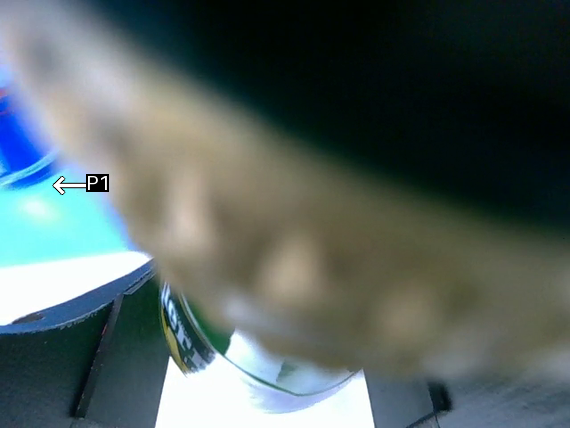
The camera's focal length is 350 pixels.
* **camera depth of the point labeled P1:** 20.5 cm
